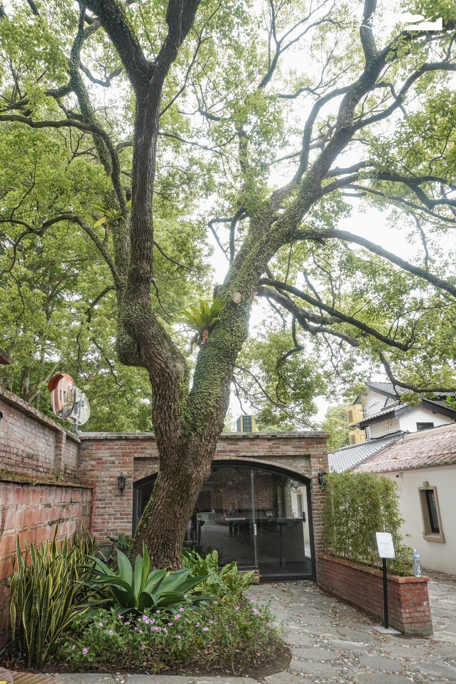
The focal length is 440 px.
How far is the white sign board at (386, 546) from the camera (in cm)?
570.3
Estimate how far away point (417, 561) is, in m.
5.762
